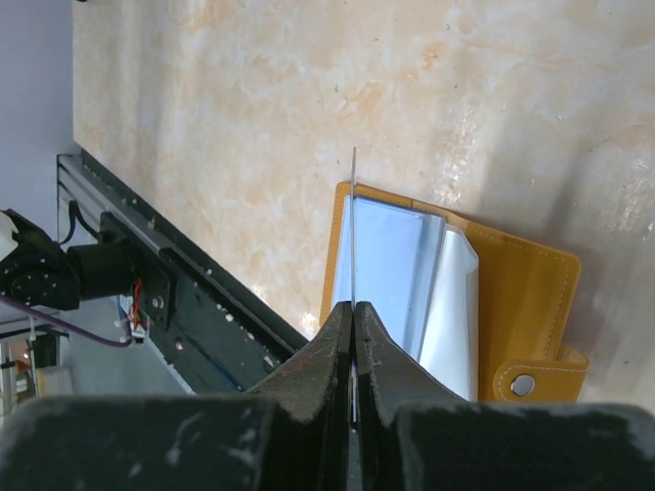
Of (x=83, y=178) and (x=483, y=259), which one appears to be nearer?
(x=483, y=259)

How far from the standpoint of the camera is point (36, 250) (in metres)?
0.450

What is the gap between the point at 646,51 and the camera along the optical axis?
0.160 metres

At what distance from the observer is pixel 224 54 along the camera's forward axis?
1.213ft

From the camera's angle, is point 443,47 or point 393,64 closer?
point 443,47

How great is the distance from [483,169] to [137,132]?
1.385 feet

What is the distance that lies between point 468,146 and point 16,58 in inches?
26.95

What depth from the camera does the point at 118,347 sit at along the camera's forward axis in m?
0.609

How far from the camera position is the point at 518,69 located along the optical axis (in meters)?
0.197

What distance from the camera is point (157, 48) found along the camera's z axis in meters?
0.455

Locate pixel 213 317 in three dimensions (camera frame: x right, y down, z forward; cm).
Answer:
(-10.7, 6.9, 43.1)

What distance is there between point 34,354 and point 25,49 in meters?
0.526

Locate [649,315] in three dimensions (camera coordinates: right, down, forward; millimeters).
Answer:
(132, 29, 169)

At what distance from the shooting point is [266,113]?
33.8 centimetres

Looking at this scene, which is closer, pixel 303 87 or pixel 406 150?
pixel 406 150

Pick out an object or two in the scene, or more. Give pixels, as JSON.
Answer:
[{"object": "card", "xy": [353, 230]}]

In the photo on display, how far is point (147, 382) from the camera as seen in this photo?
56.0 centimetres

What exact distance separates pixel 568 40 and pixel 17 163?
76.8cm
